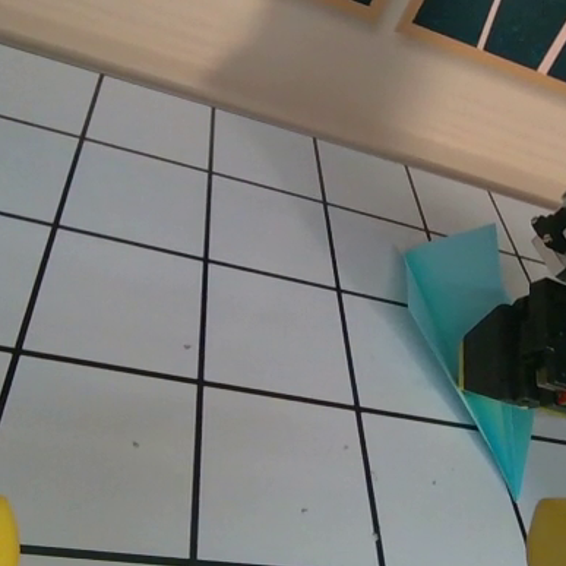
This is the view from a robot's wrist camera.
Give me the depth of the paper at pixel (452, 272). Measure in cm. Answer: 44.0
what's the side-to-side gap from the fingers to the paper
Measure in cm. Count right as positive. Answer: 14.0
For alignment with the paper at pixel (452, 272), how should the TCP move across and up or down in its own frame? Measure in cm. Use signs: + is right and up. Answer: [14.0, -9.4]
